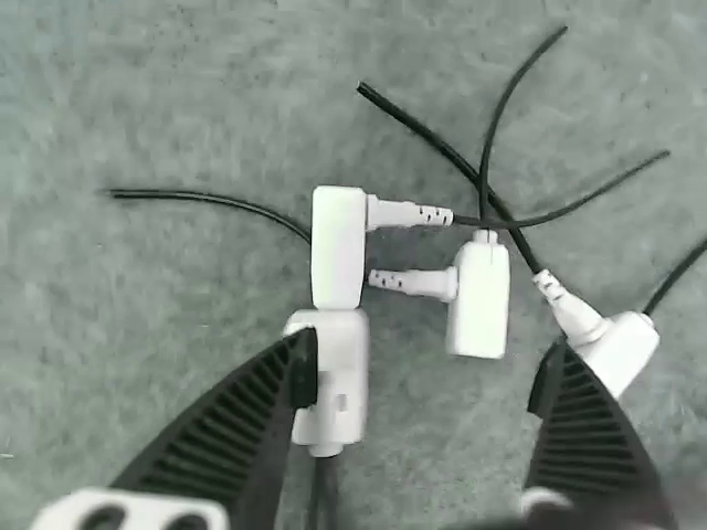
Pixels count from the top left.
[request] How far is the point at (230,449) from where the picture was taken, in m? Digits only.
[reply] 0.089
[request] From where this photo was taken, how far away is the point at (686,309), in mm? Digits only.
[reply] 253
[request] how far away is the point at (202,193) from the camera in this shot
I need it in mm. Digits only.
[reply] 220
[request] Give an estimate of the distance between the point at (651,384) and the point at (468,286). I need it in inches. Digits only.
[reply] 4.6
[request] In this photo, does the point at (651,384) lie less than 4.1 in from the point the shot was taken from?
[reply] No.
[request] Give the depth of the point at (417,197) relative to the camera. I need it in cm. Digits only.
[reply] 23.3
